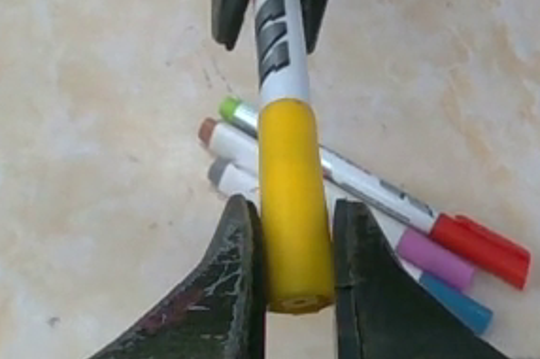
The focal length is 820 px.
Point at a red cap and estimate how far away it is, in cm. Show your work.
Pixel: (489, 252)
Edge pixels: (434, 222), (528, 271)
Size in the image = √((528 − 434)² + (271 − 222)²) = 106 px
Real size ≈ 4.0 cm
Depth = focal length × real size ÷ size in the image = 820 × 4.0 ÷ 106 = 30.9 cm
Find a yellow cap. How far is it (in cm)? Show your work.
Pixel: (280, 195)
Edge pixels: (260, 209), (326, 202)
Size in the image = √((326 − 260)² + (209 − 202)²) = 66 px
Real size ≈ 1.1 cm
Depth = focal length × real size ÷ size in the image = 820 × 1.1 ÷ 66 = 13.7 cm
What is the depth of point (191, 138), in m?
0.339
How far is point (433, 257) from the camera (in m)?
0.310
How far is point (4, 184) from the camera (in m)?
0.321
